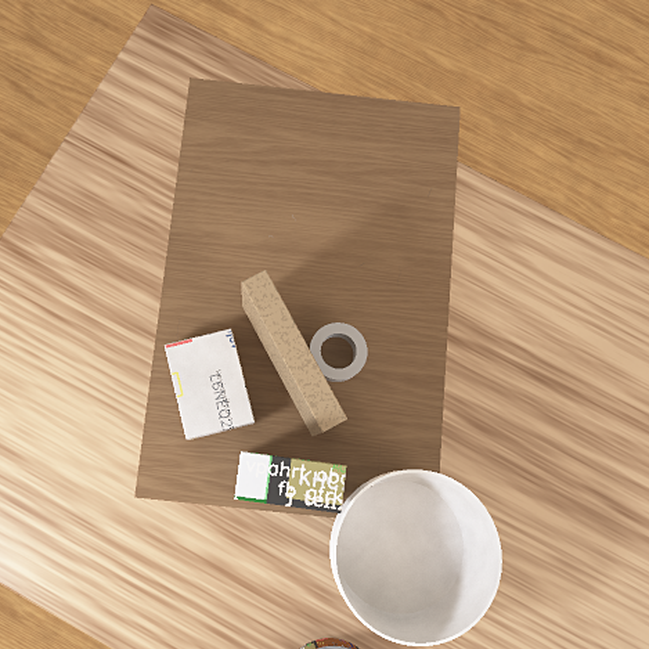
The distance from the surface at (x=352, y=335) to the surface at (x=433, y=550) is 19.9 centimetres.
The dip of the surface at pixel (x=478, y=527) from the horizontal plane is 84 degrees.
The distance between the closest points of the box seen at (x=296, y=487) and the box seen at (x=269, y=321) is 2.3 centimetres.
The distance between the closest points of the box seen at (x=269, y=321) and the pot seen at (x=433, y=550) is 5.2 centimetres.
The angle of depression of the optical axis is 78 degrees.
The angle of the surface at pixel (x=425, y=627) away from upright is 6 degrees.
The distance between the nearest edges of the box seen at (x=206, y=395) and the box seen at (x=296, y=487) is 2.3 centimetres.
